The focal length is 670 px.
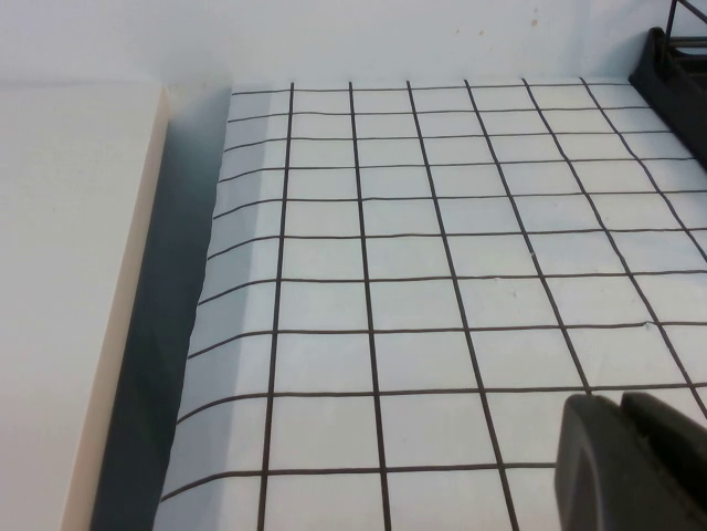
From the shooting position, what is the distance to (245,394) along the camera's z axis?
12.78 inches

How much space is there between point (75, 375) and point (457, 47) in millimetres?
415

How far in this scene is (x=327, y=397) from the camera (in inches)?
12.68

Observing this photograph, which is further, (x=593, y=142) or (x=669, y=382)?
(x=593, y=142)

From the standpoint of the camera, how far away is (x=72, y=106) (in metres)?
0.549

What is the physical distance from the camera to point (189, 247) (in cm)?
61.2

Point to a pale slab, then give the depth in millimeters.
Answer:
[66,311], 357 millimeters

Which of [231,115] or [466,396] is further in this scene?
[231,115]

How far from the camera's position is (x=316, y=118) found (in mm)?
545

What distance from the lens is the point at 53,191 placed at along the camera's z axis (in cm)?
44.7

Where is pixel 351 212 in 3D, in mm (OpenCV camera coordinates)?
(-3, -39, 443)

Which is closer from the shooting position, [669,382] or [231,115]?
[669,382]

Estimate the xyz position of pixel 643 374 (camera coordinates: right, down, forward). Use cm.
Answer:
(14.0, 5.0, 33.0)

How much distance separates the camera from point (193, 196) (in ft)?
2.058

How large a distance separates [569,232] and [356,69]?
0.844 feet

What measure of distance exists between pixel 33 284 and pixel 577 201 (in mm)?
339

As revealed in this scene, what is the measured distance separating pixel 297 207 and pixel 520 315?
166mm

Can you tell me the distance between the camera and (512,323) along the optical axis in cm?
36.0
